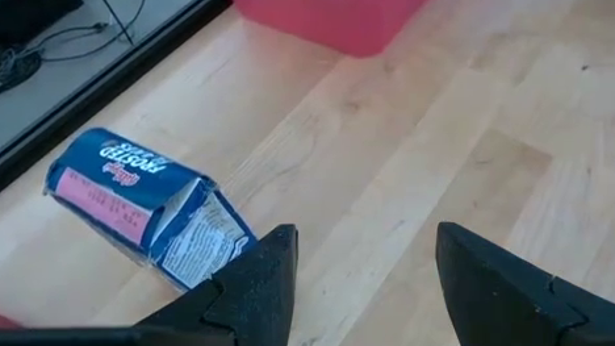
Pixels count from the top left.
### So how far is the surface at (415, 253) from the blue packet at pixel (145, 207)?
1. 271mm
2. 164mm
2.

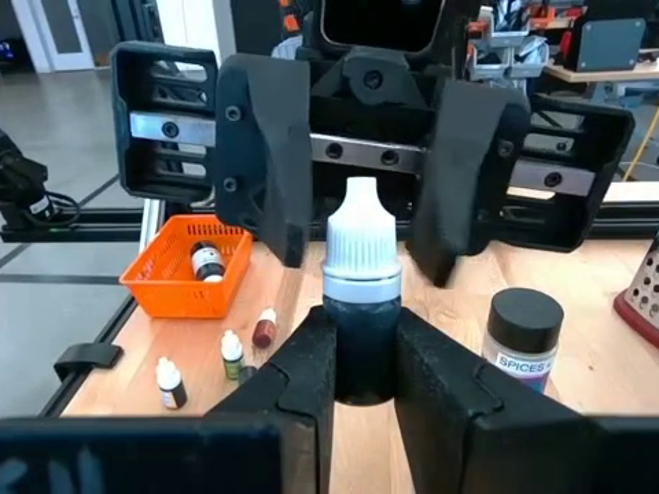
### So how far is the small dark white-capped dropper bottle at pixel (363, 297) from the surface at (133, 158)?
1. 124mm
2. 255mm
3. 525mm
1.

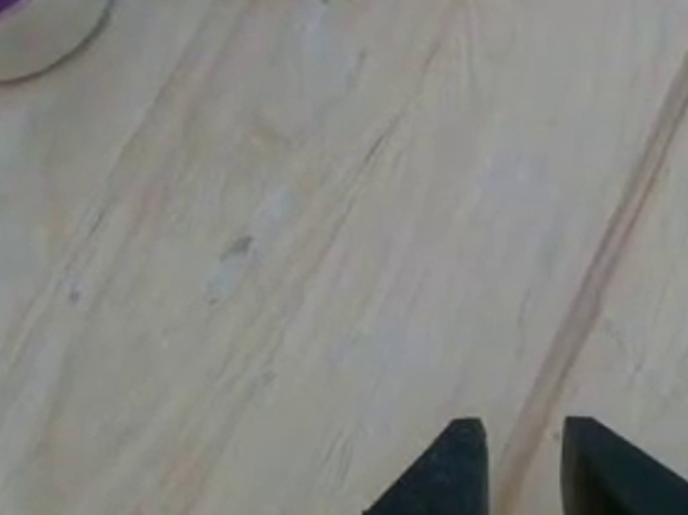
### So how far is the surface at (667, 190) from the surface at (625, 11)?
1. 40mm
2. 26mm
1.

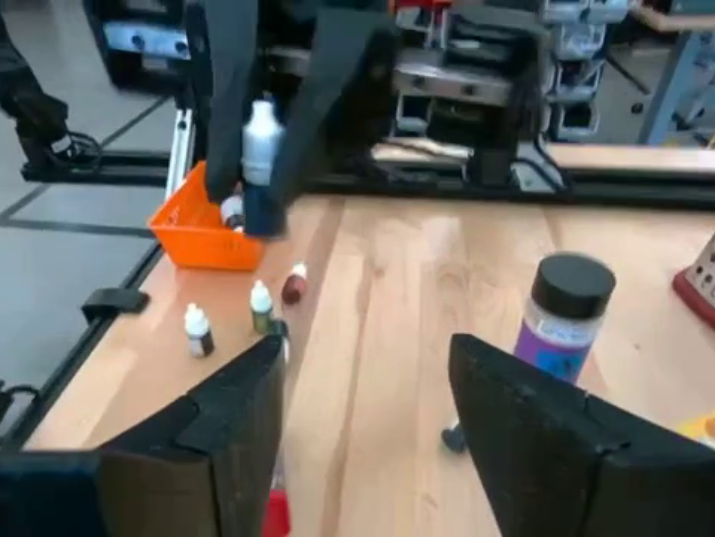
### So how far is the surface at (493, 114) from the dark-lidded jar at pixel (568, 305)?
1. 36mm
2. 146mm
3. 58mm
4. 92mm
2.

